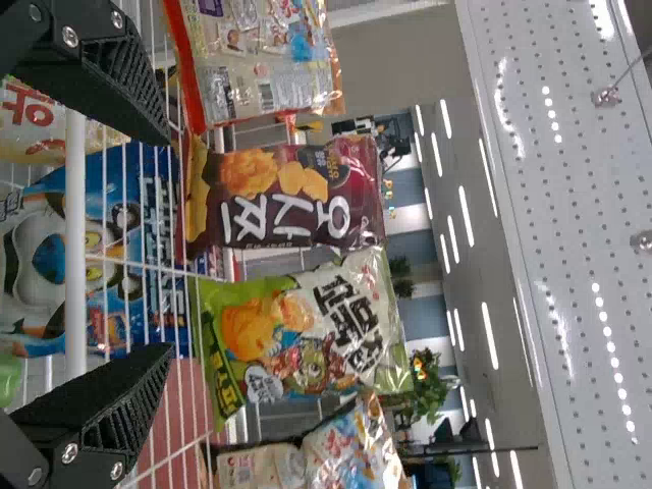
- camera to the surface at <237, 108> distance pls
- I'd estimate 472 millimeters.
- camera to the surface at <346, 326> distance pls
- I'd estimate 430 millimeters.
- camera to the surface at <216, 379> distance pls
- I'd estimate 407 millimeters.
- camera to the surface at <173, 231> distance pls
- I'd estimate 421 millimeters.
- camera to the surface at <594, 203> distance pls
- I'd estimate 450 millimeters.
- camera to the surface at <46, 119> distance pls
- I'd estimate 487 millimeters.
